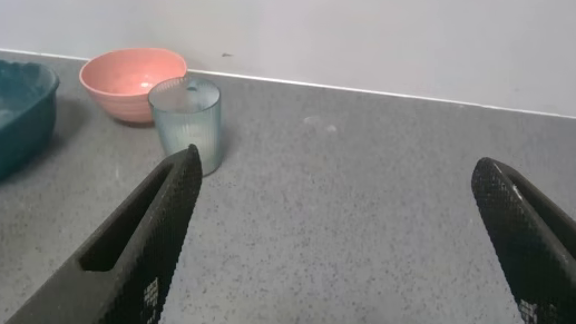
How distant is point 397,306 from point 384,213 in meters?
0.089

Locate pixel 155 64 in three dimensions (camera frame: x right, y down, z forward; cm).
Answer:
(-17.9, -13.2, 50.6)

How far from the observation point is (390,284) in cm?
27.2

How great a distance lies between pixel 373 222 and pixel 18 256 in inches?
11.65

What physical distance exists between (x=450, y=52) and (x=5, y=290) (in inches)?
21.97

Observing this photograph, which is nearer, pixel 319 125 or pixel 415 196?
pixel 415 196

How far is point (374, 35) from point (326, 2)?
7.9 centimetres

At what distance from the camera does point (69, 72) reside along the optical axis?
1.679 ft

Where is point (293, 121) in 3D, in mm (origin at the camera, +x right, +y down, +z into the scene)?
(7, -46, 425)

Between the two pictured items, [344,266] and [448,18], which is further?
[448,18]

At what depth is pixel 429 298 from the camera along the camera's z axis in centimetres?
26.3

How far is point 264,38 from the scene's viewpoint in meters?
0.537

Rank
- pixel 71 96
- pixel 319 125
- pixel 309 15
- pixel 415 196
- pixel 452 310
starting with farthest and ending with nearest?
pixel 309 15 → pixel 71 96 → pixel 319 125 → pixel 415 196 → pixel 452 310

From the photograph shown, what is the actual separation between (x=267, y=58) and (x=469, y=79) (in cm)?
29.8

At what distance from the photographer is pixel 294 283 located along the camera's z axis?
275 mm

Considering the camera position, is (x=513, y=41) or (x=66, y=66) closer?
(x=513, y=41)

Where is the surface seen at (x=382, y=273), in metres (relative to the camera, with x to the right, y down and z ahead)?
(0.075, 0.088, 0.279)

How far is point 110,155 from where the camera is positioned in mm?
387

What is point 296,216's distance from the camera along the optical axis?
0.323m

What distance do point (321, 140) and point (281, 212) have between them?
109mm

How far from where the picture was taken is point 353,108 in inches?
17.54

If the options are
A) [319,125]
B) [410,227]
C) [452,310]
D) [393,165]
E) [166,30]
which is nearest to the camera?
[452,310]

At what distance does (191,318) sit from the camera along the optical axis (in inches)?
10.09
